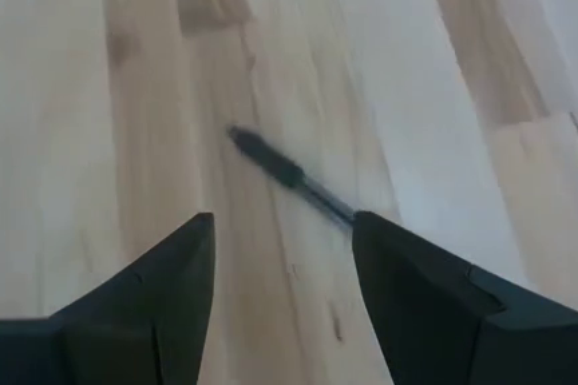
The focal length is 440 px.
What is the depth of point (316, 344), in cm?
18.5
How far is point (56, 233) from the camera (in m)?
0.221
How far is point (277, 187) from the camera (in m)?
0.206
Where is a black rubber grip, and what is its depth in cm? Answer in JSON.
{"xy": [254, 147], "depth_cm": 21.0}
